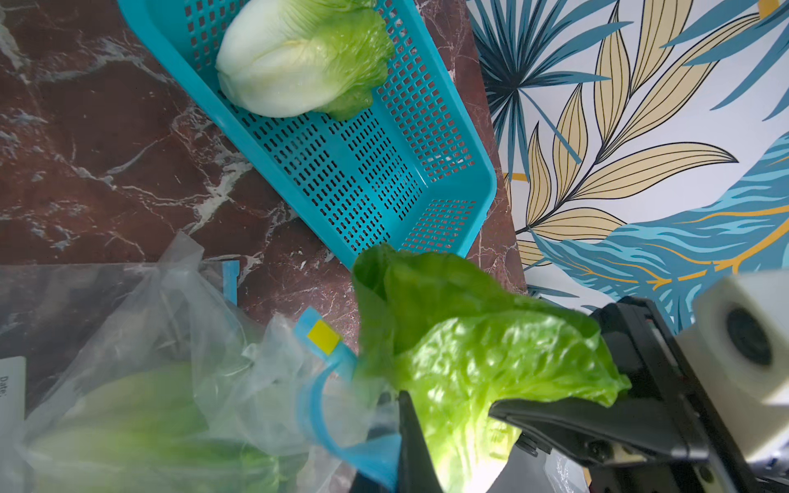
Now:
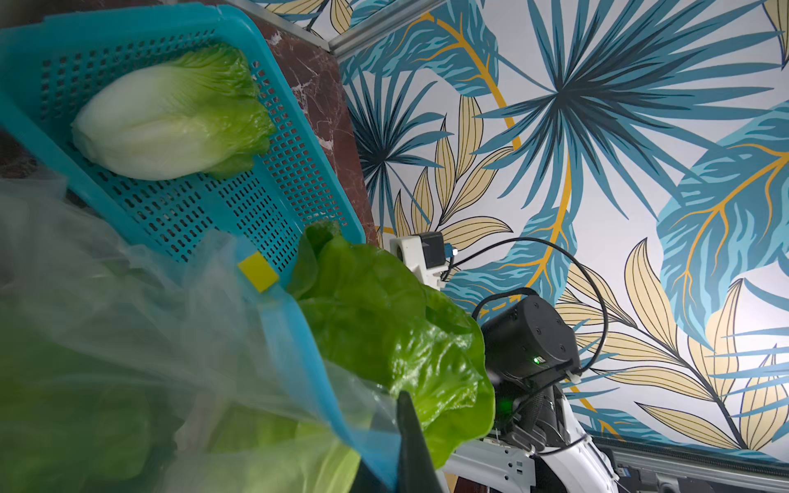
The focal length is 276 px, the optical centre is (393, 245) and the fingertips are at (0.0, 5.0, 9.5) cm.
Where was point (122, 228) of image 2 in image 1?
[265, 172]
